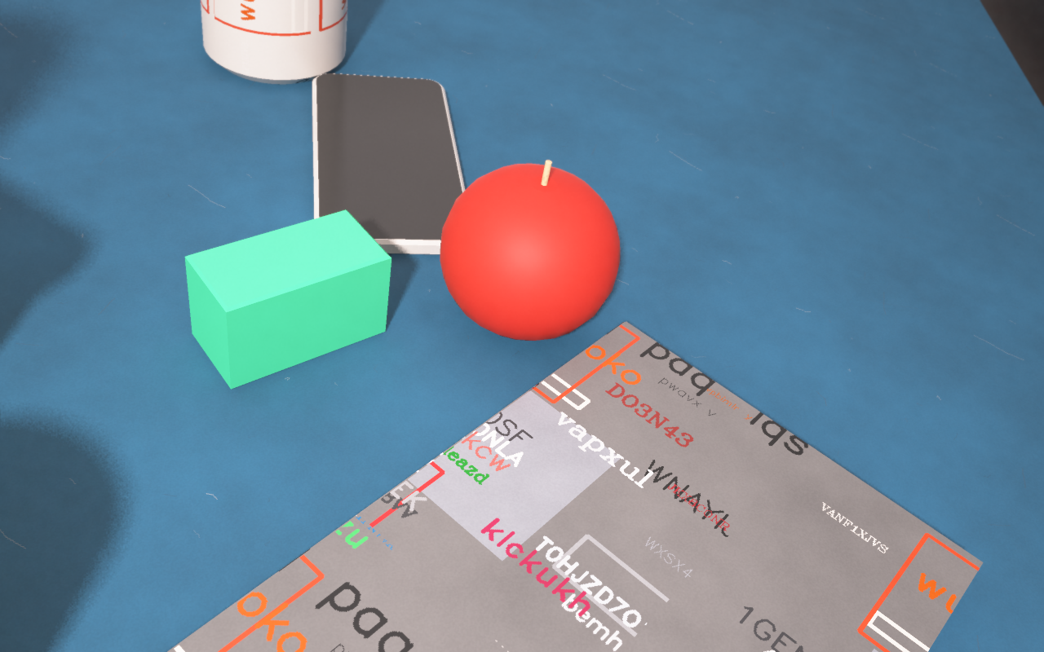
the depth at the point at (609, 301), in mm?
438
Farther one, the block at (287, 296) or the phone at (386, 157)?
phone
How far off is the block at (287, 296) from the point at (609, 301), in mm?
151
How do the point at (560, 341) and the point at (935, 595) compare, which is closer to the camera?
point at (935, 595)
